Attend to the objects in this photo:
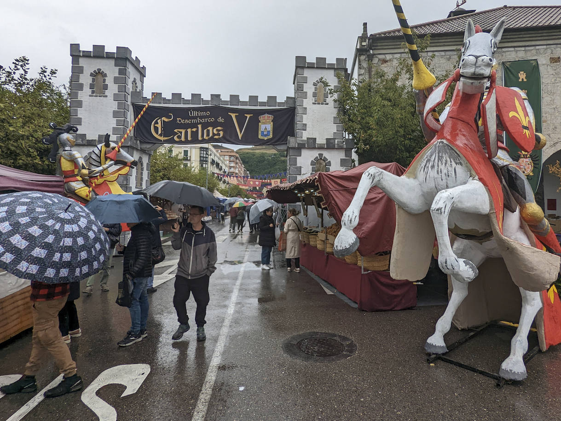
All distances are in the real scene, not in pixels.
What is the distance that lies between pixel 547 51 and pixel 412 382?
667 inches

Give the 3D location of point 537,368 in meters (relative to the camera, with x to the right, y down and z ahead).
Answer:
(3.10, 1.90, 3.68)

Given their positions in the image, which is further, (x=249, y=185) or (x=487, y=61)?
(x=249, y=185)

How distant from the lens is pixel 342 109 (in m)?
13.2

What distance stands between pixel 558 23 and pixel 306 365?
1880cm

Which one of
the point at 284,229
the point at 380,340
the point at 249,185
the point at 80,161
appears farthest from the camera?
the point at 249,185

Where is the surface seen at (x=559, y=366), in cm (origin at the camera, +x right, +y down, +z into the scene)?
(339, 190, 370)

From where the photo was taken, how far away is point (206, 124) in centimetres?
1373

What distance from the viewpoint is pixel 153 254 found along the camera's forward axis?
190 inches

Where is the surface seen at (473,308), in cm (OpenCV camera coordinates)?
(301, 152, 479)

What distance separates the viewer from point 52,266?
2.76 meters

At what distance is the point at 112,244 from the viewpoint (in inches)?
232

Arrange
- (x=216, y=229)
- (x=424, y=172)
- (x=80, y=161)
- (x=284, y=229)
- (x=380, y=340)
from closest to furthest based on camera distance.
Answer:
1. (x=424, y=172)
2. (x=380, y=340)
3. (x=80, y=161)
4. (x=284, y=229)
5. (x=216, y=229)

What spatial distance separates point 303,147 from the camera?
13.2m

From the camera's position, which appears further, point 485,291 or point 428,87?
point 485,291

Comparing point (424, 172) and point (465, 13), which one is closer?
point (424, 172)

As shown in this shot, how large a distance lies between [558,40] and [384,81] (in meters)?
8.61

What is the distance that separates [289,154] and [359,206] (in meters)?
10.4

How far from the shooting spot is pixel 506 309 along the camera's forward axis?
4741mm

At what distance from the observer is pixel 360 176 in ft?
19.9

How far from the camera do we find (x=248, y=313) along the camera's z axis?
5.91m

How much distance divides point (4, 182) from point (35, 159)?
769cm

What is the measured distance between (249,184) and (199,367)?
18414 millimetres
